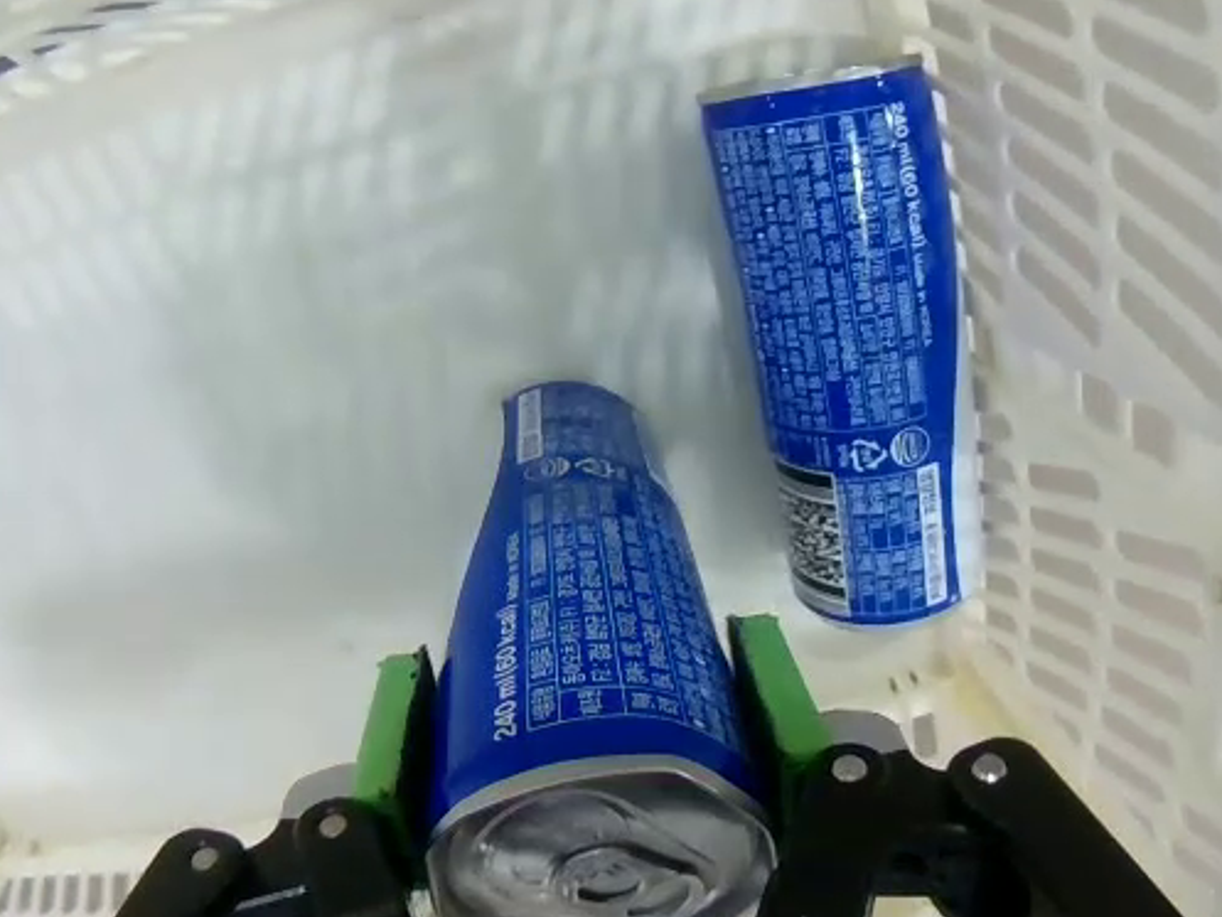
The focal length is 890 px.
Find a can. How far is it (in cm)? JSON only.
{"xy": [598, 817], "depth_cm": 10.4}
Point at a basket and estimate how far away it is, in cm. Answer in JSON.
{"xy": [217, 148], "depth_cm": 20.8}
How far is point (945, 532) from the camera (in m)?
0.20
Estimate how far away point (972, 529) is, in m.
0.20
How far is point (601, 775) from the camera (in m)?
0.10
